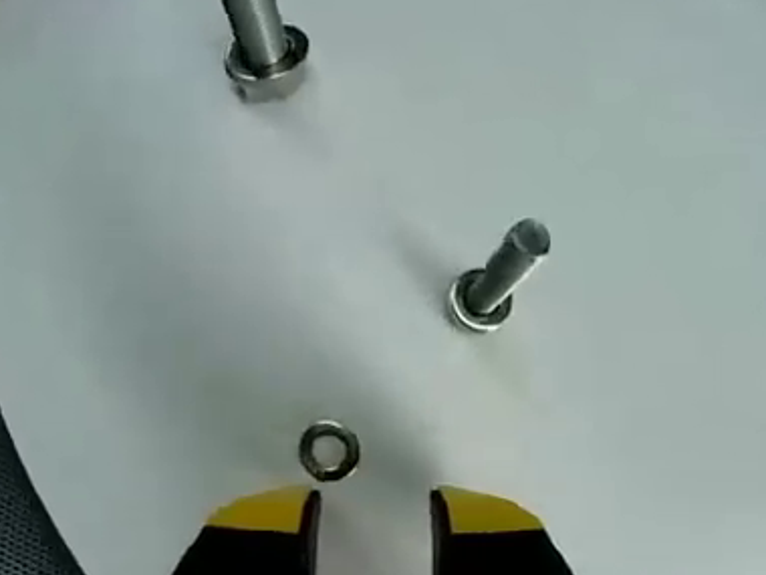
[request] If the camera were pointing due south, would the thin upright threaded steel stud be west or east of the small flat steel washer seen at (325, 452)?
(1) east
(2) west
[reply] 2
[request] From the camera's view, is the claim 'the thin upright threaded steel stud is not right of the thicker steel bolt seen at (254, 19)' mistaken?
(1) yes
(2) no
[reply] 1
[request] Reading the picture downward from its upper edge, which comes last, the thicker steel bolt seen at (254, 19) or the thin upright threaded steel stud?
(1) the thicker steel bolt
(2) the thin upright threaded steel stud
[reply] 2
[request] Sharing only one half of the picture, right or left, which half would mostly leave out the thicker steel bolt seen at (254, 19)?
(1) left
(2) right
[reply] 2
